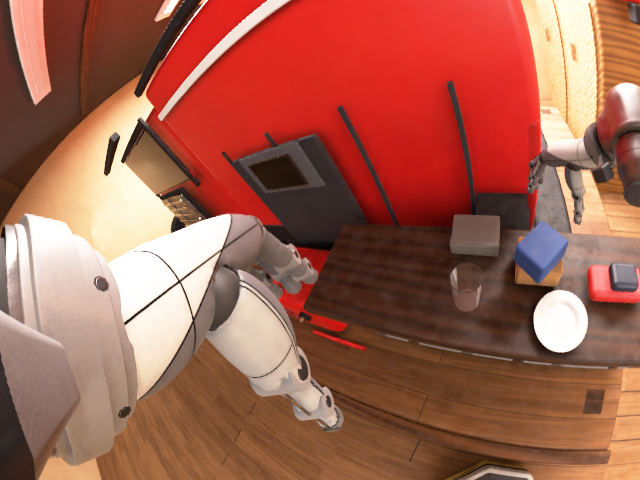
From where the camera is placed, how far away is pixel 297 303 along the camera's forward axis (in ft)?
3.688

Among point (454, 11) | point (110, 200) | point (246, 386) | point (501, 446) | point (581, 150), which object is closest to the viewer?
point (581, 150)

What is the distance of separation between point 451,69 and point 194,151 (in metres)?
1.330

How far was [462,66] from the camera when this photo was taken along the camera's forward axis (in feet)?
1.409

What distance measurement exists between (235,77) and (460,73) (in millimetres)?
728

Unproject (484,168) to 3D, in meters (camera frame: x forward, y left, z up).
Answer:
(0.629, -0.500, 0.217)

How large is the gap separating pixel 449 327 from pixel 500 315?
0.131 metres

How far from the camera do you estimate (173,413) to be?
187.7cm

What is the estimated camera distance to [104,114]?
110.41 inches

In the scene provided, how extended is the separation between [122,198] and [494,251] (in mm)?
4793

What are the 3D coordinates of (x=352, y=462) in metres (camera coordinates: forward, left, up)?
(1.053, -0.190, -1.300)

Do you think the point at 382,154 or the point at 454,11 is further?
the point at 382,154

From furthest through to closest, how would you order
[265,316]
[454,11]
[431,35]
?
[431,35]
[454,11]
[265,316]

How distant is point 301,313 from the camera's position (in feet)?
3.690

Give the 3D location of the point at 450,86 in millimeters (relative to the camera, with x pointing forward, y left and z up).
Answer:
(452, -303, 356)

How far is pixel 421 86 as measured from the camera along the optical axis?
0.530 meters

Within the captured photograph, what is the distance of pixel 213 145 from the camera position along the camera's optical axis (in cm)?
114.6

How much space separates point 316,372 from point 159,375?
127.3 centimetres

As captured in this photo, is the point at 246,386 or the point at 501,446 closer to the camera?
the point at 501,446

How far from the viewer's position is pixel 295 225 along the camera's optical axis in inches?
53.86

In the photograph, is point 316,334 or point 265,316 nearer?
point 265,316

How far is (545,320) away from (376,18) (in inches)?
31.61

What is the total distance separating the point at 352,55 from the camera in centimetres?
53.6
